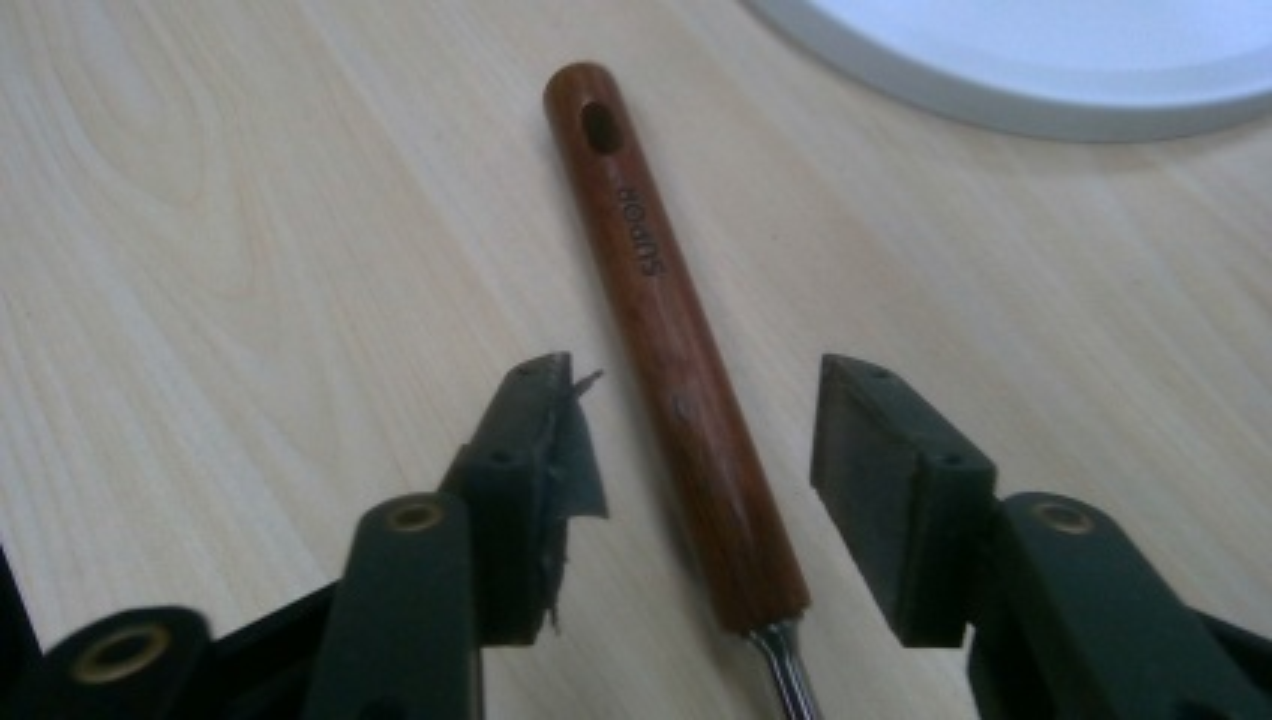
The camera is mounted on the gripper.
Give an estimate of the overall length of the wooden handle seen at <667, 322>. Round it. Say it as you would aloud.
twelve centimetres
